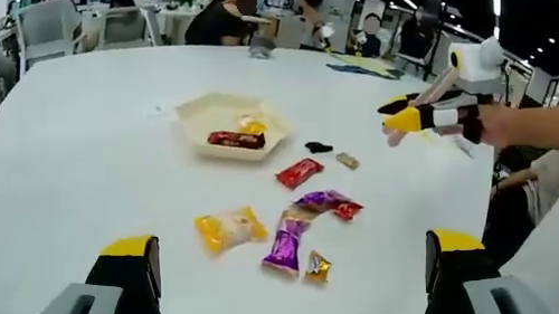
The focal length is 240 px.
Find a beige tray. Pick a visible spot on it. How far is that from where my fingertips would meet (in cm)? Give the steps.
Where the fingertips would meet: pixel (283, 217), depth ~ 12.4 cm
Beige tray: pixel (196, 114), depth ~ 43.7 cm
Forward = object depth - fingertip depth = 43.7 - 12.4 = 31.3 cm
Right of the fingertips ~ -17.7 cm
Down from the fingertips ~ -7.2 cm
Straight-line distance = sqrt(forward**2 + right**2 + down**2) = sqrt(31.3**2 + (-17.7)**2 + (-7.2)**2) = 36.7 cm
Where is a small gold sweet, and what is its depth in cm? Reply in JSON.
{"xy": [314, 266], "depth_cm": 22.0}
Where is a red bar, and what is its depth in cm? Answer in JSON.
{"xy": [300, 173], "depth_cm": 35.3}
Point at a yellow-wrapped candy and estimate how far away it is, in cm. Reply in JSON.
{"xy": [228, 227], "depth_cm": 23.3}
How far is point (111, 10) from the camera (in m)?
1.134
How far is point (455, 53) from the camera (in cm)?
25.0
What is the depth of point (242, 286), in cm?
19.1
